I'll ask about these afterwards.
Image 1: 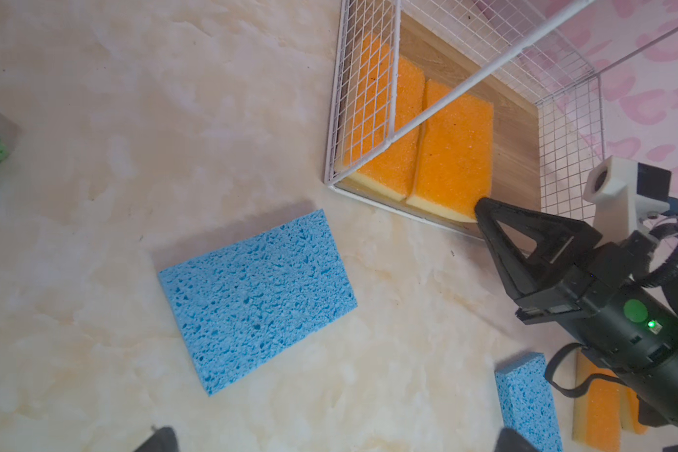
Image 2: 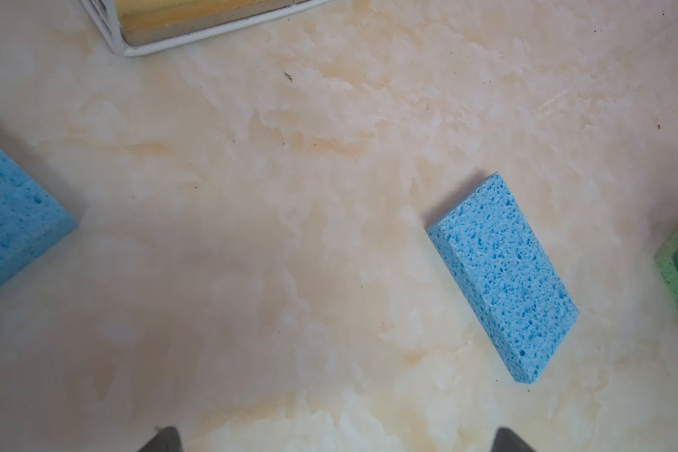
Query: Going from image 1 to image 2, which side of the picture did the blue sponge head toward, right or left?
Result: Right.
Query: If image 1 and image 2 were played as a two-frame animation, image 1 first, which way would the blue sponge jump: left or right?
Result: Right.
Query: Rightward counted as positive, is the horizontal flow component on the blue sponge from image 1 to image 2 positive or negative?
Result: Positive.
